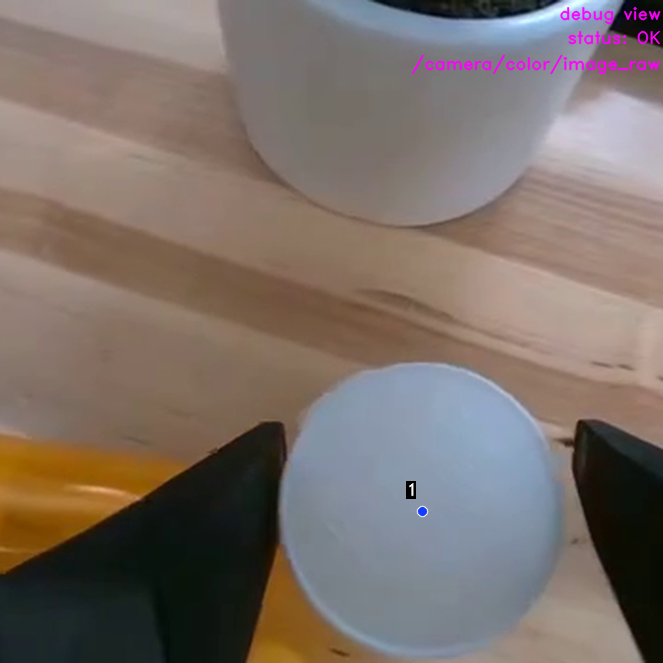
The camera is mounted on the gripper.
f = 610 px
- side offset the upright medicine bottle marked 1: 0.5 centimetres left
